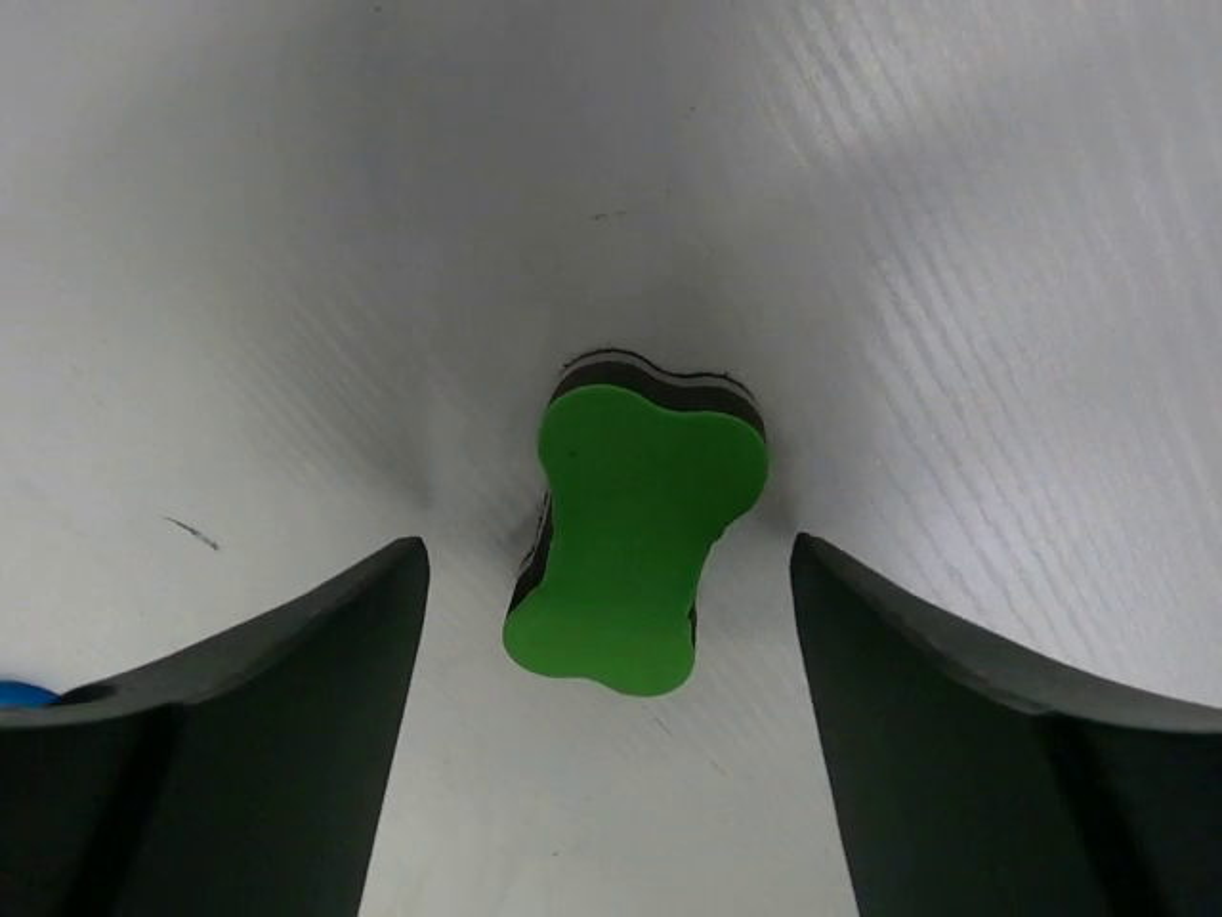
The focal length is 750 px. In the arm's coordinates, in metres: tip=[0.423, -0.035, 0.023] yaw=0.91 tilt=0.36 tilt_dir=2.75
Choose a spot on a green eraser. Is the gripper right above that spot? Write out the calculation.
Green eraser: at (652, 453)
Going straight down, the gripper lands at: (606, 556)
Error right in the picture ~ 0.009 m
Error up in the picture ~ 0.026 m
Picture right, in the arm's axes = (cos(yaw), sin(yaw)) = (cos(0.91), sin(0.91)) = (0.614, 0.790)
Picture up, in the arm's axes = (-sin(yaw), cos(yaw)) = (-0.790, 0.614)
Move = error right * picture right + error up * picture up = 0.009 * (0.614, 0.790) + 0.026 * (-0.790, 0.614) = (-0.015, 0.023) m
Target = tip + move = (0.423, -0.035) + (-0.015, 0.023) = (0.408, -0.012) m
Distance to move = sqrt((-0.015)**2 + 0.023**2) = 0.027 m
Lined up (within 0.02 m)? 0.027 >= 0.02, so no
